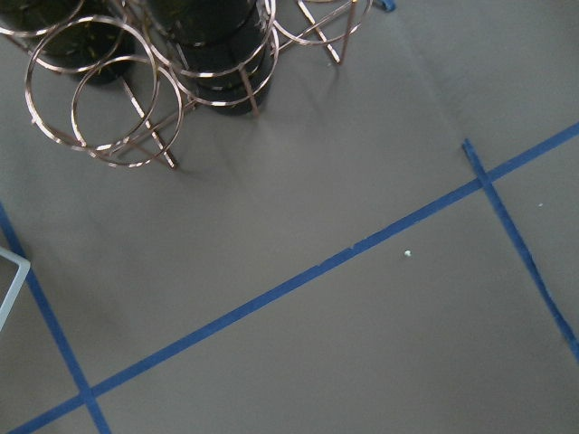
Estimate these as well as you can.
I want to know how far the spot at 83,106 is from the camera. Measure in cm.
=> Approx. 38.7 cm.
Need to know if the spot at 171,207 is further from the camera than the spot at 86,41.
=> Yes.
How far off is the spot at 20,214 from whoever took this picture (cm)?
=> Approx. 38.3 cm.
Range to the spot at 551,23 (cm)?
=> Approx. 38.8 cm.
